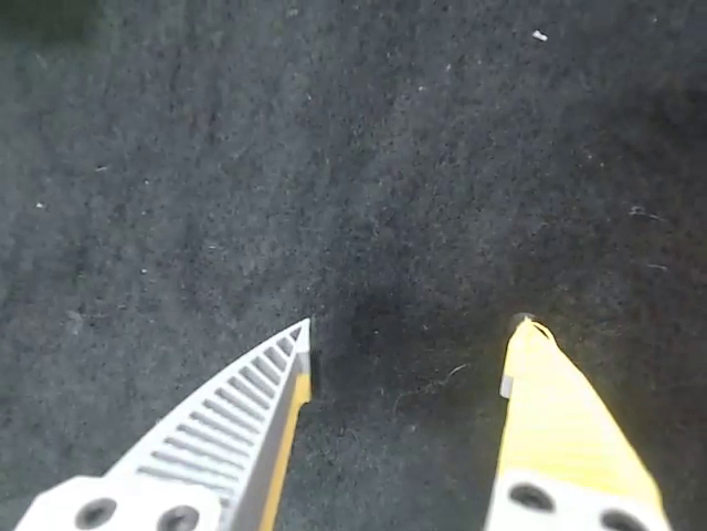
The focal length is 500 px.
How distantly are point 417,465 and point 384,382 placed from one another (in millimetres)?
25

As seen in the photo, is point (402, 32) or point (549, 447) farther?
point (402, 32)

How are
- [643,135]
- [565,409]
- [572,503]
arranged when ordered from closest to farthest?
1. [572,503]
2. [565,409]
3. [643,135]

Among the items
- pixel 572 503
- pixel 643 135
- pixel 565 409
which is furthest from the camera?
pixel 643 135

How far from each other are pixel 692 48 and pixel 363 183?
86mm

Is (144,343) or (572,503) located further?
(144,343)

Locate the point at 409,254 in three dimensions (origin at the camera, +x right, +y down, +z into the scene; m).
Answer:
(0.018, -0.001, 0.131)

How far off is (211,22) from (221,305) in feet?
0.238

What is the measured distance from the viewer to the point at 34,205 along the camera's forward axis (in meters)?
0.135

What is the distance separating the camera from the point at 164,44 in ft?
0.421

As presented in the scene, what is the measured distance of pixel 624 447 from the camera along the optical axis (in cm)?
8.5

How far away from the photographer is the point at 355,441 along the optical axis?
0.138 m

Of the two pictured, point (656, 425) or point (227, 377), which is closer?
point (227, 377)

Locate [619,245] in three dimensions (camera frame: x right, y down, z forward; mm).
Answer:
(70, -4, 128)

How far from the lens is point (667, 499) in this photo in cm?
13.4

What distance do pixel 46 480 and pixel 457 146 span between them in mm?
147

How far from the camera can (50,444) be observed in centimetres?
14.3

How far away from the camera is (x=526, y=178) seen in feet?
0.417

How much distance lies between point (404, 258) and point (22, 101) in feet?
0.355

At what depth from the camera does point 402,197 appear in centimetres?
12.9

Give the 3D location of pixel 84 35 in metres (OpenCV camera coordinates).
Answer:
(-0.066, -0.057, 0.129)

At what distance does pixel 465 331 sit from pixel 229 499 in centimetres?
7.7

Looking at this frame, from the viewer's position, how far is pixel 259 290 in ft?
0.441
